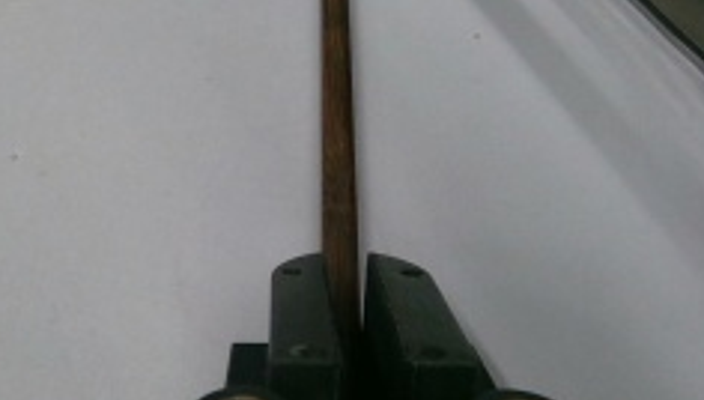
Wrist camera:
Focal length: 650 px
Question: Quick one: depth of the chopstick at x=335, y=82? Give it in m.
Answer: 0.14

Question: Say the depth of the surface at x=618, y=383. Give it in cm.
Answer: 11

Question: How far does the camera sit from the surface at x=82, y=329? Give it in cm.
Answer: 11

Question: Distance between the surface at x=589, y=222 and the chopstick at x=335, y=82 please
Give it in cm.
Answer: 6

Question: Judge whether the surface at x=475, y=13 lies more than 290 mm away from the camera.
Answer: No

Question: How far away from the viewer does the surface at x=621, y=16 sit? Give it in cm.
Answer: 15

